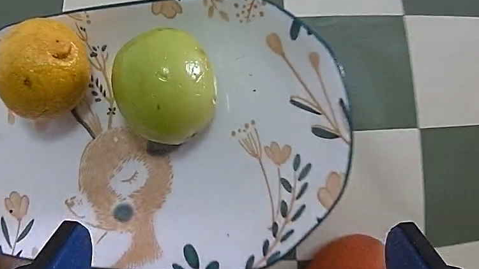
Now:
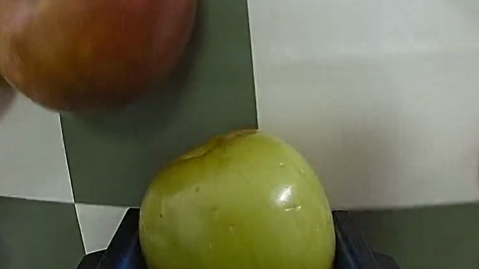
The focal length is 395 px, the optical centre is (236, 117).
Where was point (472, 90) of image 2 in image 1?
out of view
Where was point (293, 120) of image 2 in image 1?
out of view
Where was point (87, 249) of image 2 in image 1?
out of view
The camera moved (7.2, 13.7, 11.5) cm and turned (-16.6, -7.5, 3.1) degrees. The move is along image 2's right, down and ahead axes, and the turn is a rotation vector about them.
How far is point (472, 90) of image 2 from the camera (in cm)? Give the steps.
Same point in image 1: out of view, so can't triangulate
Depth ≈ 11.2 cm
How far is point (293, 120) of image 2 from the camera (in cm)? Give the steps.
Same point in image 1: out of view, so can't triangulate
Depth ≈ 12.8 cm
